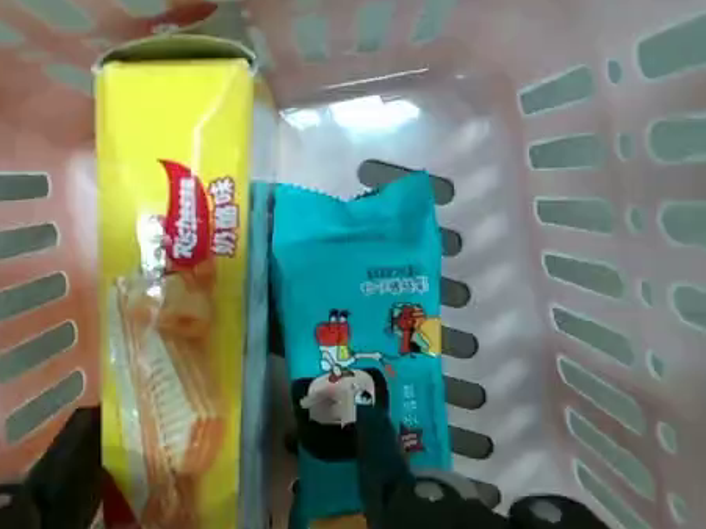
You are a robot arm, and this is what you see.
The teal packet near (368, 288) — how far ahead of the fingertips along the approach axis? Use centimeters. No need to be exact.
The teal packet near (368, 288): 3 centimeters.
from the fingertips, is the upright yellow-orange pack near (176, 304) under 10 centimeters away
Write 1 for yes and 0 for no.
1
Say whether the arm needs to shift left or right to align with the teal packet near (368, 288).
The answer is right.
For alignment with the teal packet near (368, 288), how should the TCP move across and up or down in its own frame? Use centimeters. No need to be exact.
Go 4 centimeters to the right and 3 centimeters up.
